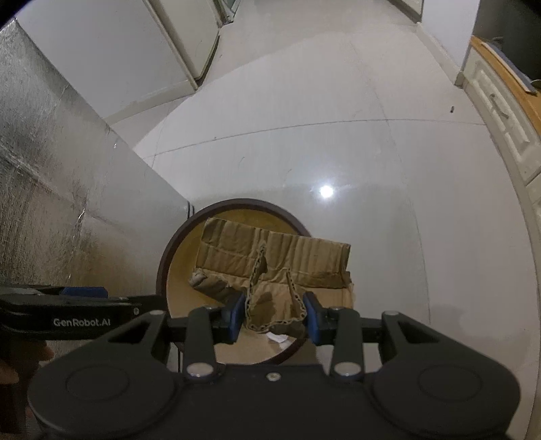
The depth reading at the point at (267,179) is 68.0 centimetres.
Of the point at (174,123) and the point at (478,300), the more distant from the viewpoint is the point at (174,123).
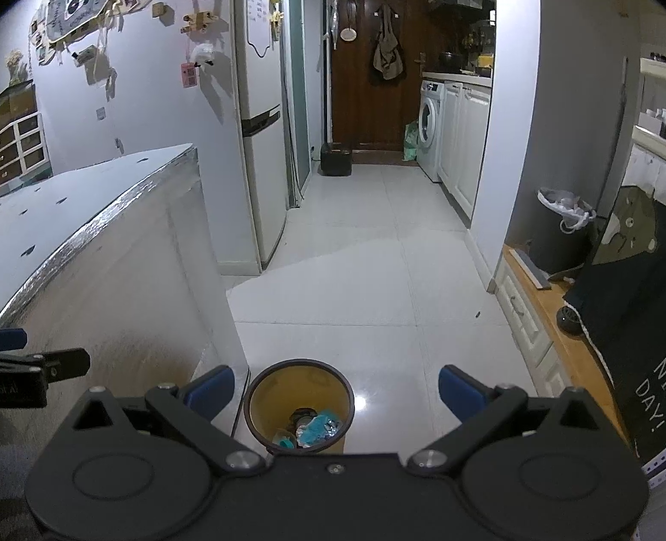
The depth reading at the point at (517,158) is 104.5 centimetres.
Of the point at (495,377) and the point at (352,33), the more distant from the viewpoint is the point at (352,33).
